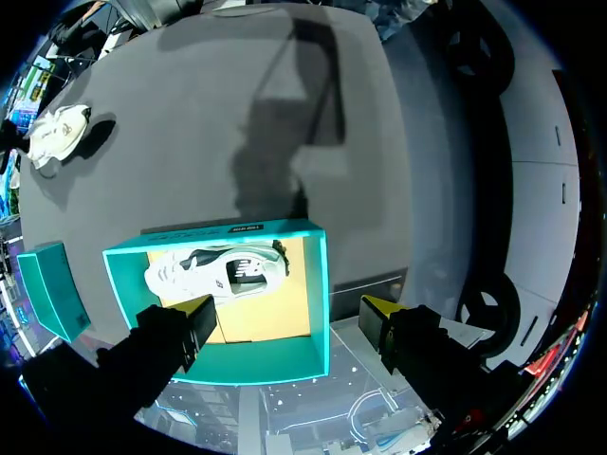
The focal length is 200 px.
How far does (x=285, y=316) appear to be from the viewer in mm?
424

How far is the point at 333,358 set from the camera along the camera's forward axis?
18.61 inches

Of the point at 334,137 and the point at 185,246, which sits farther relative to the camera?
the point at 334,137

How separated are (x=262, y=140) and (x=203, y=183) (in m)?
0.143

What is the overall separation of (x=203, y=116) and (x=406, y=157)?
46.9 centimetres

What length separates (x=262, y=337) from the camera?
1.390 ft

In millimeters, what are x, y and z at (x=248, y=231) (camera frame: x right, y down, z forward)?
(-72, 7, 290)

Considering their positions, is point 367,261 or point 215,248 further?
point 367,261

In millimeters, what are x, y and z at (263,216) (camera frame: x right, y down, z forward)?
(-66, -20, 389)

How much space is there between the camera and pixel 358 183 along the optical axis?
0.407m

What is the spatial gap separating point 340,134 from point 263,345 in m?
0.505

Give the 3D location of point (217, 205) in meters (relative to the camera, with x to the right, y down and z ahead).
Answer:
(-0.156, -0.043, 0.371)

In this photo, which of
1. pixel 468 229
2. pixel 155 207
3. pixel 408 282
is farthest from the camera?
pixel 468 229

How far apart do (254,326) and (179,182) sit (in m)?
0.355

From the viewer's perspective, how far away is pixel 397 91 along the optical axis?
38.4cm

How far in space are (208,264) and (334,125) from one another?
1.180 feet

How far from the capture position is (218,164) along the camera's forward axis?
1.176 feet

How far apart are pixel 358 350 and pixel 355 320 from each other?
6.07 inches

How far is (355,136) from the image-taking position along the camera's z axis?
38.9 cm

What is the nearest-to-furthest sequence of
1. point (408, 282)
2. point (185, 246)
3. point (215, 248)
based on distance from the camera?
point (185, 246)
point (215, 248)
point (408, 282)

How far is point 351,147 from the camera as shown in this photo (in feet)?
1.285

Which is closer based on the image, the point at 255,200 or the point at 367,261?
the point at 255,200

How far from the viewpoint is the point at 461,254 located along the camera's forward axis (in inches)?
50.28
